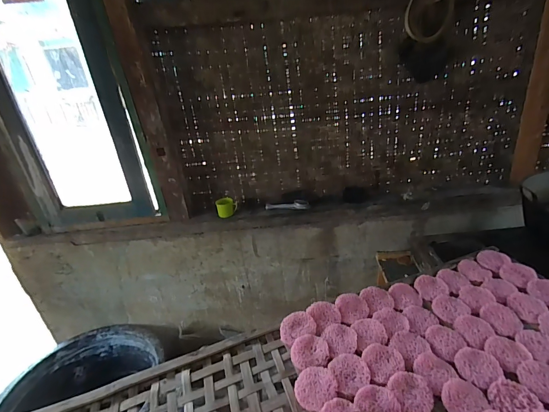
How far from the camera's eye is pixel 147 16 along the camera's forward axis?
46.28 inches

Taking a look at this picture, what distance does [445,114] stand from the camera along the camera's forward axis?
133.0 cm

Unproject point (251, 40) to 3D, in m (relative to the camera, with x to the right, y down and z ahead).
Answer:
(-0.087, -0.631, 1.222)

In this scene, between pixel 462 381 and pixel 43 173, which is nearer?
pixel 462 381

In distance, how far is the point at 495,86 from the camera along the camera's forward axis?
128.7cm

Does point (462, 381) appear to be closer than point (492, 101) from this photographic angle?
Yes

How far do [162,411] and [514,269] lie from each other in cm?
87.9

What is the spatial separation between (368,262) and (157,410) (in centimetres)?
107.2

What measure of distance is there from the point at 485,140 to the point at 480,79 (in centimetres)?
26.7

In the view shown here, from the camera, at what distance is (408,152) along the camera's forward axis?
139.7cm

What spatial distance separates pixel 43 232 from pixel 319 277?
4.170 ft

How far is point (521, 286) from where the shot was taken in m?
0.752

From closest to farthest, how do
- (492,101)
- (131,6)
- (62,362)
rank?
1. (131,6)
2. (492,101)
3. (62,362)

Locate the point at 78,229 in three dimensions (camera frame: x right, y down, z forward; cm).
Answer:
(-86.4, 10.5, 144.9)

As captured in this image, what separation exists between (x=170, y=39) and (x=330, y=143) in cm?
74.9

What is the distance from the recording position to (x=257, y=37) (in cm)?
121.7

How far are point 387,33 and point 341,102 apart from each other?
0.986 feet

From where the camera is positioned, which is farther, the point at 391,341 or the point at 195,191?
the point at 195,191

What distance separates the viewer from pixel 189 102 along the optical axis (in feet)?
4.373

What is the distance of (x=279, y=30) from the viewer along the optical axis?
1205 millimetres

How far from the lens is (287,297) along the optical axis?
5.128 feet

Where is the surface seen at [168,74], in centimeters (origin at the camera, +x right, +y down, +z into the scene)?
(-41.5, -51.8, 128.0)

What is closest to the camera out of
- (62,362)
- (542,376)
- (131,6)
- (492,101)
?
(542,376)
